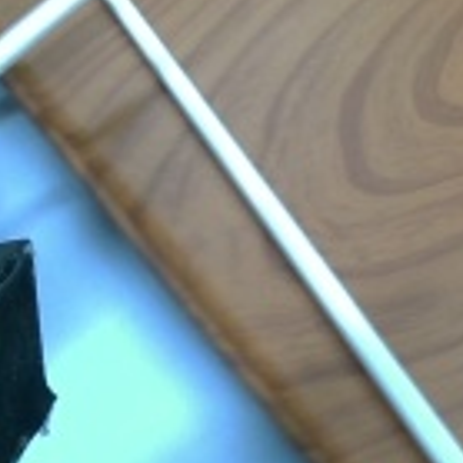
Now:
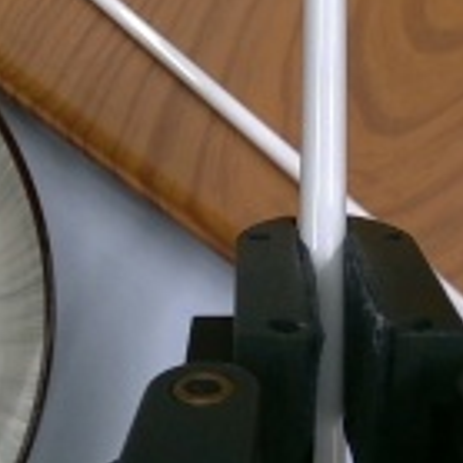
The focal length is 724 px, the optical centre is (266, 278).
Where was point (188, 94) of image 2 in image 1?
[168, 101]
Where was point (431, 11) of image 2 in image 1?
[445, 83]
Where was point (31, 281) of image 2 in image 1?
out of view
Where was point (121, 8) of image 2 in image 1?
[125, 3]
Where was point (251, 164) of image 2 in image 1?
[214, 186]
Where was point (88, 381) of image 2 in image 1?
out of view
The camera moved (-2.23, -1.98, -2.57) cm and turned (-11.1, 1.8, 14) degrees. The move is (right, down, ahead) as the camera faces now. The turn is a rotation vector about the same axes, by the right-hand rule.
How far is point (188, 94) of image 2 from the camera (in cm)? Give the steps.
Match in image 1: (168, 101)
Lens distortion: small
Corrected for the turn = (168, 101) rotated by (11.1, -1.8, -14) degrees = (77, -22)
Disparity in y = -22 − 94 = -116 px
Pixels from centre = -22 − 278 = -300 px
Depth = (focal length × move down − pixels from centre × move ahead) ÷ disparity = (724 × (-1.98) − (-300) × (-2.57)) ÷ (-116) = (-1433.52 − 771) ÷ (-116) = -2204.52 ÷ (-116) = 19.0 cm
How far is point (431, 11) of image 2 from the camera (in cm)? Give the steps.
Match in image 1: (445, 83)
Lens distortion: small
Corrected for the turn = (445, 83) rotated by (11.1, -1.8, -14) degrees = (361, -114)
Disparity in y = -114 − 11 = -125 px
Pixels from centre = -114 − 278 = -392 px
Depth = (focal length × move down − pixels from centre × move ahead) ÷ disparity = (724 × (-1.98) − (-392) × (-2.57)) ÷ (-125) = (-1433.52 − 1007.44) ÷ (-125) = -2440.96 ÷ (-125) = 19.5 cm
